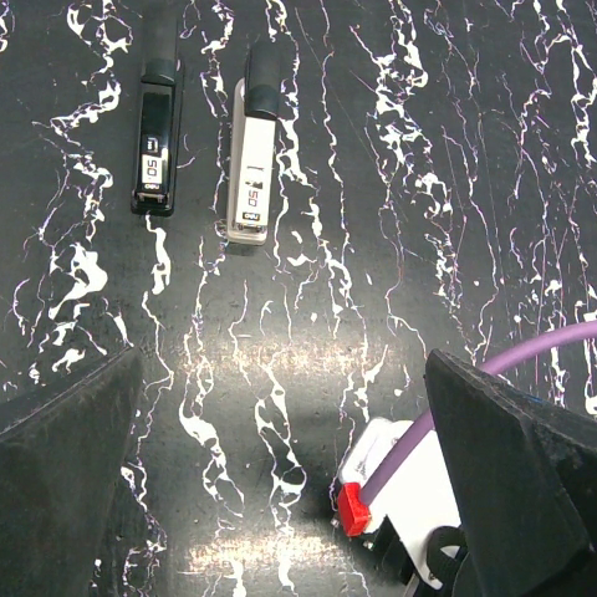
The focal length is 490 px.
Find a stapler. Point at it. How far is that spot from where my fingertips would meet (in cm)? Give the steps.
Where the fingertips would meet: at (283, 362), depth ≈ 14.9 cm
Stapler: at (253, 154), depth ≈ 36.3 cm
Forward = object depth - fingertip depth = 36.3 - 14.9 = 21.4 cm
Right of the fingertips ≈ -2.5 cm
Down from the fingertips ≈ -12.8 cm
Total distance = sqrt(forward^2 + right^2 + down^2) = sqrt(21.4^2 + (-2.5)^2 + (-12.8)^2) = 25.1 cm
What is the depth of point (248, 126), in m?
0.36
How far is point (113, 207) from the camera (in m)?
0.37
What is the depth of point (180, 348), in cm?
36.0
